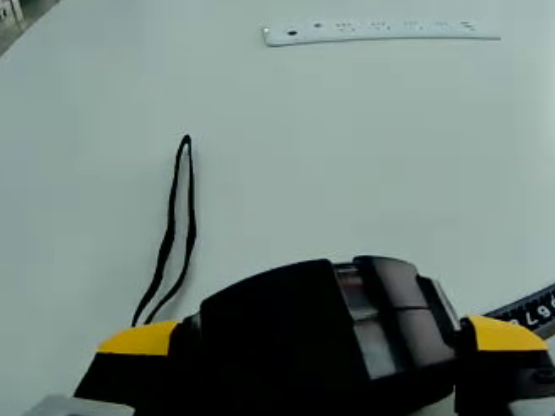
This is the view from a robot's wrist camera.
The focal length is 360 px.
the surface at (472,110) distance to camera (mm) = 252
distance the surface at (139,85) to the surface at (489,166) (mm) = 303
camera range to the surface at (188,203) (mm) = 204
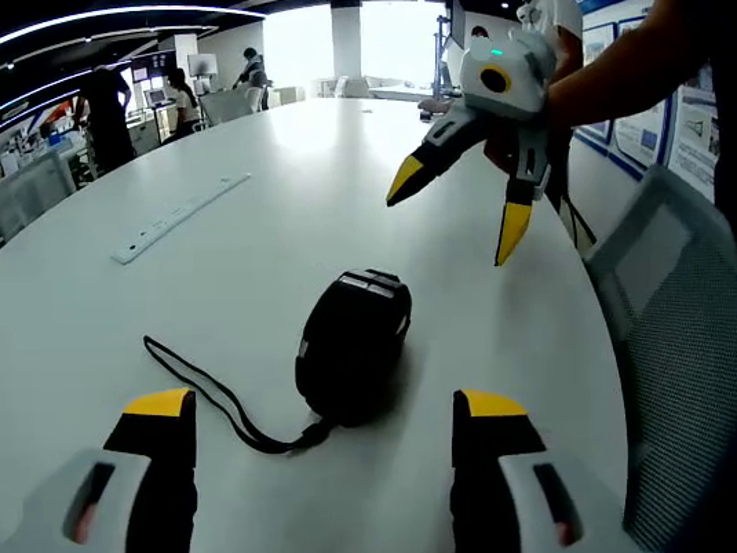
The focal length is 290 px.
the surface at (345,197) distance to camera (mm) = 422
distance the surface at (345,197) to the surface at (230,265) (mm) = 206
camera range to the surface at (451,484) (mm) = 139
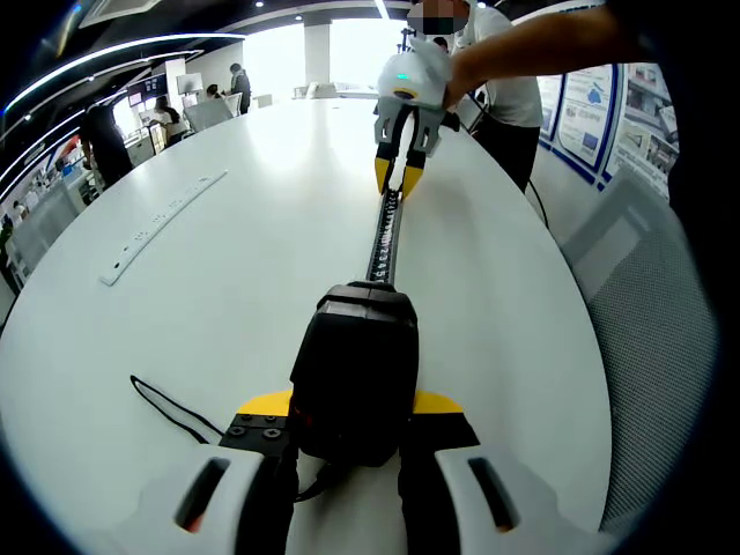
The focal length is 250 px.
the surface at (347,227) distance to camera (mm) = 262
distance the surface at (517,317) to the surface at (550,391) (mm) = 76
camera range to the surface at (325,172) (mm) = 366
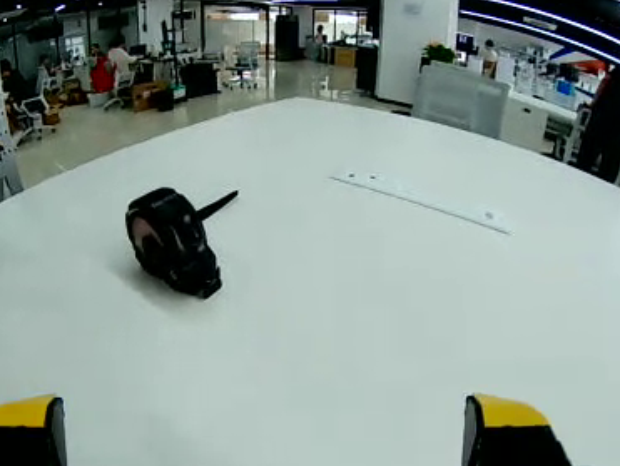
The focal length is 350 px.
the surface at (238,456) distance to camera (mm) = 186
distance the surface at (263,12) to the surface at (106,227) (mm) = 6237
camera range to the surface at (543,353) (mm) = 269
